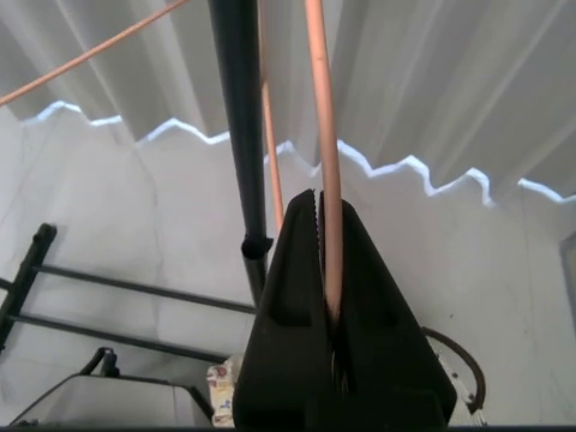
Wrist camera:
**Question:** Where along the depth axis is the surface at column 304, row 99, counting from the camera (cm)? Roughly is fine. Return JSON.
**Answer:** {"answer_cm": 104}

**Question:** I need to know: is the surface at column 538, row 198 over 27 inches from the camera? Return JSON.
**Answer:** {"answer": true}

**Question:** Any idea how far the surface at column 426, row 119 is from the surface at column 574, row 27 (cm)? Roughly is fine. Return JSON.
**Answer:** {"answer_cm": 37}

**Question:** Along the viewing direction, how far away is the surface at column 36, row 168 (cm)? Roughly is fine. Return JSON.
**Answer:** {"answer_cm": 123}

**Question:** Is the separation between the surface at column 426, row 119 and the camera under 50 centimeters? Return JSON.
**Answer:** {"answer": false}

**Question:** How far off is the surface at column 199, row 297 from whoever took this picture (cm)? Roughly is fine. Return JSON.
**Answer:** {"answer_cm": 108}

